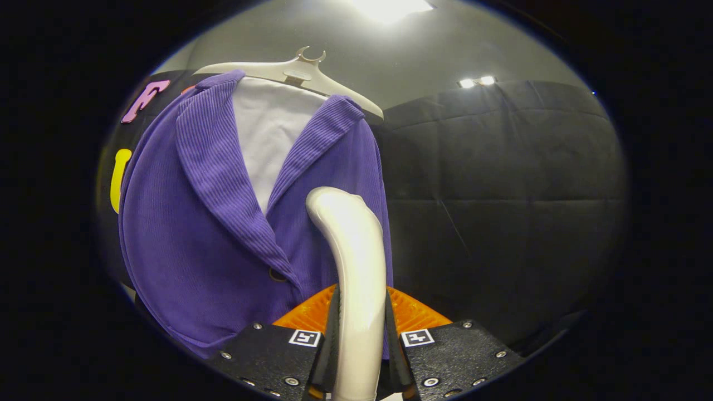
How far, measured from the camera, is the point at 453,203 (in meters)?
0.538

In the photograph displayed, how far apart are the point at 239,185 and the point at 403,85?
7.039ft

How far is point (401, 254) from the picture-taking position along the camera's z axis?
65.0 centimetres

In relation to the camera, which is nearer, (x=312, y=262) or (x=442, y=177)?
(x=312, y=262)

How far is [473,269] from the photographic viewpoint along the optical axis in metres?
0.453

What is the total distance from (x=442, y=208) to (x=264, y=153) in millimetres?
551

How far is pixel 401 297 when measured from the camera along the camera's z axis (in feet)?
0.361

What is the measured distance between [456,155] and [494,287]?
515mm

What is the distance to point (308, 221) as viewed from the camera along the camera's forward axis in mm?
177

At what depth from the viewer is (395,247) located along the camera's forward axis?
0.673 m

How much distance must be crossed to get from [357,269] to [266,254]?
0.076m

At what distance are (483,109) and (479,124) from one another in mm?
93

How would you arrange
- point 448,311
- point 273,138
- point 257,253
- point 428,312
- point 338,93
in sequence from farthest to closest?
point 448,311 > point 338,93 > point 273,138 > point 257,253 > point 428,312

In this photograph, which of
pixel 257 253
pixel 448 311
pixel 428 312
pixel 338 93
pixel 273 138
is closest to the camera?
pixel 428 312

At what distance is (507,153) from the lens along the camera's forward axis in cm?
41.4

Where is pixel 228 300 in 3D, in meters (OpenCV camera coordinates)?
(-0.123, 0.098, 0.113)

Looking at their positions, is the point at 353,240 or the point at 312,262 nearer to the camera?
the point at 353,240

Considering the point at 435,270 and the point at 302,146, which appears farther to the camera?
the point at 435,270

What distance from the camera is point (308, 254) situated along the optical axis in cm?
17.2

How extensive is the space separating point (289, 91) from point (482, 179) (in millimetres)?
561

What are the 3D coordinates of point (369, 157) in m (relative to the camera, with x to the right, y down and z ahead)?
(0.010, -0.079, 0.240)

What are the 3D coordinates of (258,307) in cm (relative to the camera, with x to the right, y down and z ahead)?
(-9.8, 11.0, 12.8)

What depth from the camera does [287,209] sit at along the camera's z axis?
0.164m
